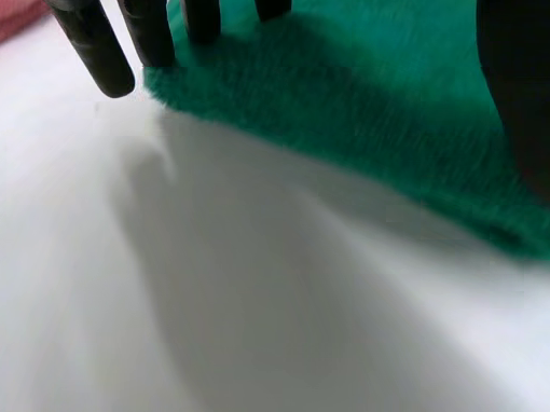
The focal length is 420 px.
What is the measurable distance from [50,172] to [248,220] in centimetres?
11.1

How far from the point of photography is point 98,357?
0.13 m

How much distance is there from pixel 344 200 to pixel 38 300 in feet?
0.38

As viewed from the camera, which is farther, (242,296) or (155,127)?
(155,127)

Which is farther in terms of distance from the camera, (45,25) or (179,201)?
(45,25)

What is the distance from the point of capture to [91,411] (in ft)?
0.40

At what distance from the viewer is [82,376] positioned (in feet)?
0.43

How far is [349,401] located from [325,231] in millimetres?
53

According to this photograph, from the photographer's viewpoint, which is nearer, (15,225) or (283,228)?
(283,228)

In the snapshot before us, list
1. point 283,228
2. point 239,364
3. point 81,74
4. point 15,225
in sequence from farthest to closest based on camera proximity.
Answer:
point 81,74, point 15,225, point 283,228, point 239,364

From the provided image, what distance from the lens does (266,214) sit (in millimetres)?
153

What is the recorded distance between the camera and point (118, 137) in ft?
0.67

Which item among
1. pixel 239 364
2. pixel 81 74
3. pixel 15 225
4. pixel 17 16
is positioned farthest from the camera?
pixel 17 16

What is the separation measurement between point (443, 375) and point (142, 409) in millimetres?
83

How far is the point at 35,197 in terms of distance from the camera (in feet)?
0.63

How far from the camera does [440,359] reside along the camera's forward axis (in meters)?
0.12

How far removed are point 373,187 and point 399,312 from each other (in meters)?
0.05

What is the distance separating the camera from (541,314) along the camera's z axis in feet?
0.39

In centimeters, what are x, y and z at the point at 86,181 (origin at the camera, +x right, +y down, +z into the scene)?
(-8.4, -1.1, 19.0)

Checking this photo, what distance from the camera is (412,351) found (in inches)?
4.60

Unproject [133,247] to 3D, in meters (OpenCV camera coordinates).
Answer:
(-0.052, 0.015, 0.158)

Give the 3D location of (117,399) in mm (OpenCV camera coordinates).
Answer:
(-45, 55, 123)

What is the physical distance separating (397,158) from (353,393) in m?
0.08
